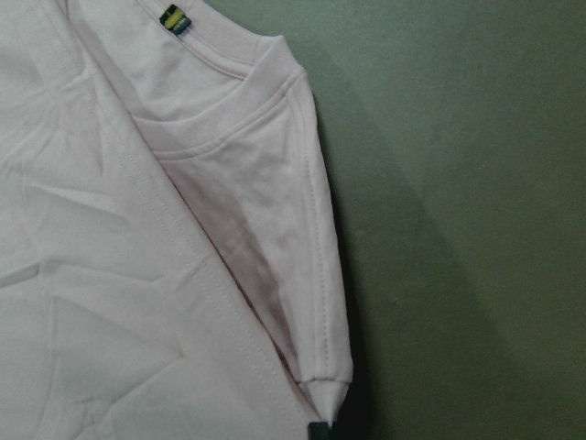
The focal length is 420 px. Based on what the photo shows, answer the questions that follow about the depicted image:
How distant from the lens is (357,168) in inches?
7.83

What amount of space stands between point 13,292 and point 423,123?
246 mm

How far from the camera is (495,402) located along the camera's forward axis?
0.587ft

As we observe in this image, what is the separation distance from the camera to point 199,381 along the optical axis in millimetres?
199

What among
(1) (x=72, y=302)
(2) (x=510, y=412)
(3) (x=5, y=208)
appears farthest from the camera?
(3) (x=5, y=208)

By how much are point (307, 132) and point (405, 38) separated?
0.062 metres

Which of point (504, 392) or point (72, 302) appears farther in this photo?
point (72, 302)

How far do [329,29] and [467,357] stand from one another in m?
0.164

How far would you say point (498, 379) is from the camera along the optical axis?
17.9cm

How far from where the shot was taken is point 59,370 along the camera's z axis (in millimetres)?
232

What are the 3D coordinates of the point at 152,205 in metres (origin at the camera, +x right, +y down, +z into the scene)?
(-0.073, -0.007, 0.218)

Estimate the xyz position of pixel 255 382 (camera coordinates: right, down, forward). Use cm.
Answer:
(-1.7, 7.0, 18.0)

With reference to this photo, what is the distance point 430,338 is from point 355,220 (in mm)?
62

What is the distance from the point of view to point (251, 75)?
214 mm

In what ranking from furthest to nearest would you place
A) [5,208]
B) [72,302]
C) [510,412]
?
1. [5,208]
2. [72,302]
3. [510,412]

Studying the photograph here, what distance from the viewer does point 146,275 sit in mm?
219

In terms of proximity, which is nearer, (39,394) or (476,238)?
(476,238)

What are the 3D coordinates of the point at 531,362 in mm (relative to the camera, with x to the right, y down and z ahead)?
(99, 60, 176)

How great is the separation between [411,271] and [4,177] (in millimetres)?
241

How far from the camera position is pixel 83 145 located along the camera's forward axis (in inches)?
9.31

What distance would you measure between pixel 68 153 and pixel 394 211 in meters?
0.183

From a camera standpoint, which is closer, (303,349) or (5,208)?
(303,349)

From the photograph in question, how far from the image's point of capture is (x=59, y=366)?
0.233 metres
